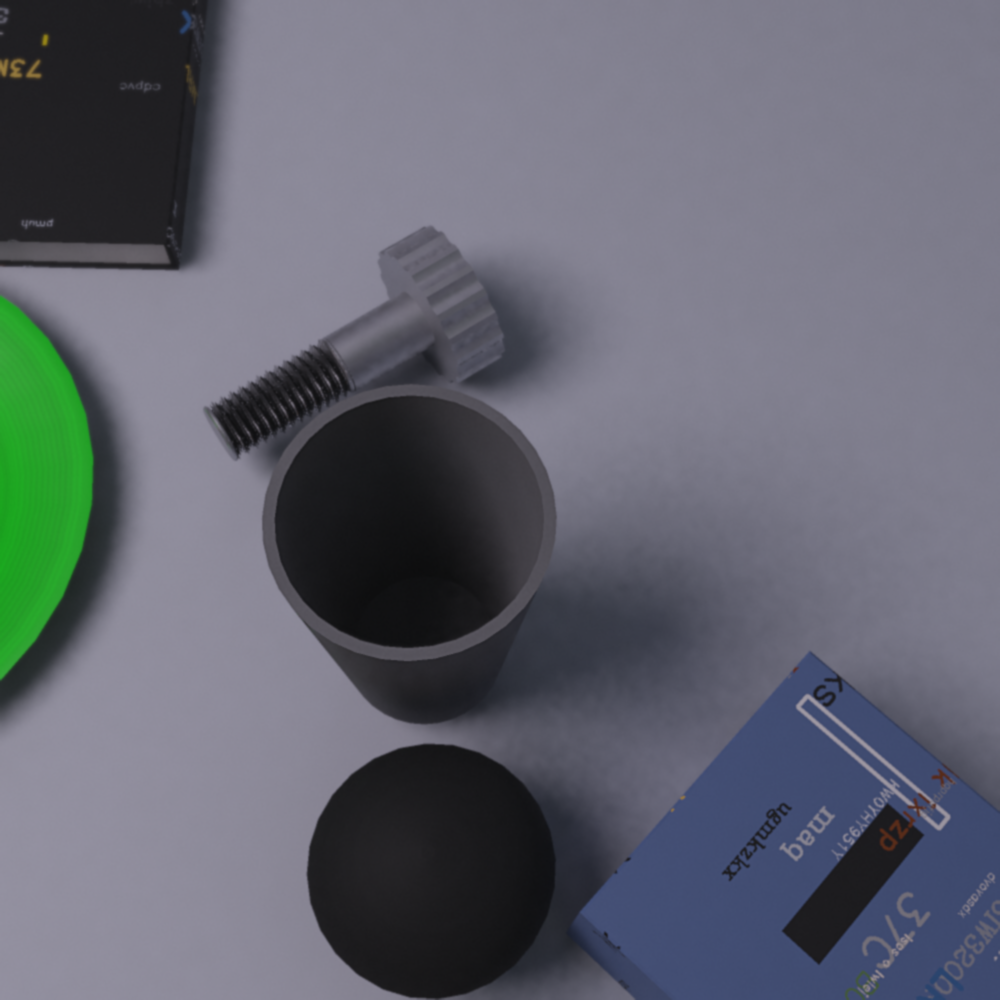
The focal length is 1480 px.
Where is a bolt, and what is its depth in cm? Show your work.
Position in the image: (374, 343)
Endpoints: (217, 436), (478, 282)
Size in pixels = √((478 - 217)² + (436 - 282)²) = 303 px
Actual size ≈ 9.2 cm
Distance = focal length × actual size / size in pixels = 1480 × 9.2 / 303 = 44.9 cm
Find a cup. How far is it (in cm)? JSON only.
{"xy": [411, 543], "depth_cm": 43.5}
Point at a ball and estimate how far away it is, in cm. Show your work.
Position in the image: (431, 871)
Endpoints: (368, 980), (494, 760)
Size in pixels = √((494 - 368)² + (980 - 760)²) = 254 px
Actual size ≈ 6.4 cm
Distance = focal length × actual size / size in pixels = 1480 × 6.4 / 254 = 37.3 cm
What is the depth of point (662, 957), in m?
0.362
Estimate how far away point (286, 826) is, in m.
0.434
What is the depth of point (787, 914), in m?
0.366
